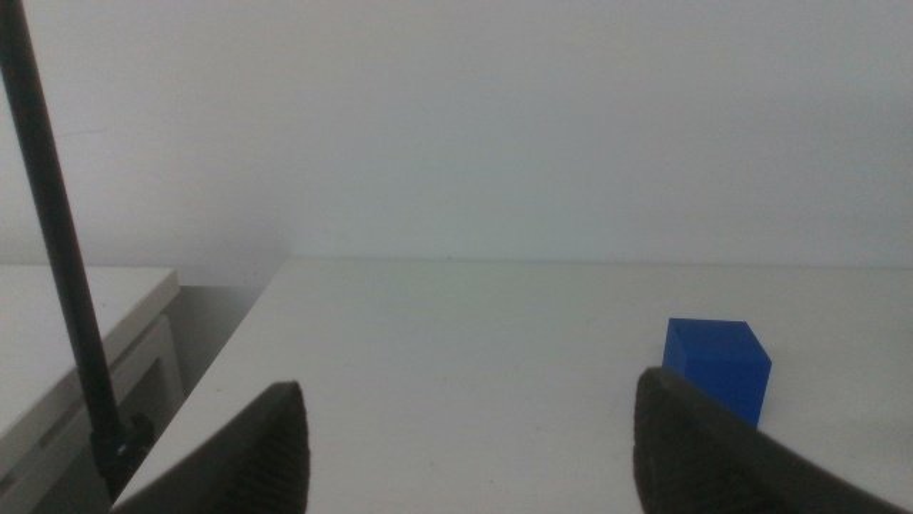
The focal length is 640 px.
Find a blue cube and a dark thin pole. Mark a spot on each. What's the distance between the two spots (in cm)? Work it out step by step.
Blue cube: at (719, 367), depth ~ 38.9 cm
Dark thin pole: at (64, 286), depth ~ 44.8 cm
Gap across the image ~ 43.1 cm
Depth gap = 44.8 - 38.9 = 5.9 cm
Straight-line distance = sqrt(gap across the image**2 + depth gap**2) = sqrt(43.1**2 + 5.9**2) = 43.5 cm
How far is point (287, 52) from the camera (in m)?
0.597
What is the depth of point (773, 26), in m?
0.560
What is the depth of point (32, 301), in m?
0.600
